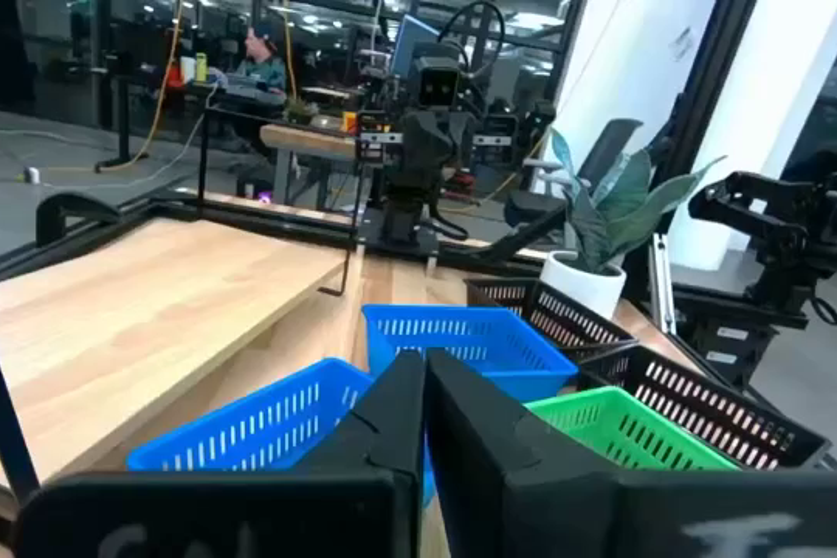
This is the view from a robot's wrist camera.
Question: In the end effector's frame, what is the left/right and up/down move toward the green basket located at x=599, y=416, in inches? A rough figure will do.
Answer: 6 in to the right; 7 in down.

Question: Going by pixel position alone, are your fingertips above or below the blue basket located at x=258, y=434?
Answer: Above.

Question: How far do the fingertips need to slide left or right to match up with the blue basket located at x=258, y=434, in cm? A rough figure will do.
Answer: 8 cm to the left.

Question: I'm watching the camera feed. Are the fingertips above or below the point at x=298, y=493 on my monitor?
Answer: Above.

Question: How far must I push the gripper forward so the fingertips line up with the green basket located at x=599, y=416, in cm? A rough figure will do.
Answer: Roughly 23 cm.

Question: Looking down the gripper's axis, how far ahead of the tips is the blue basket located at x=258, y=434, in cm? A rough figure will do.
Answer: Roughly 16 cm.

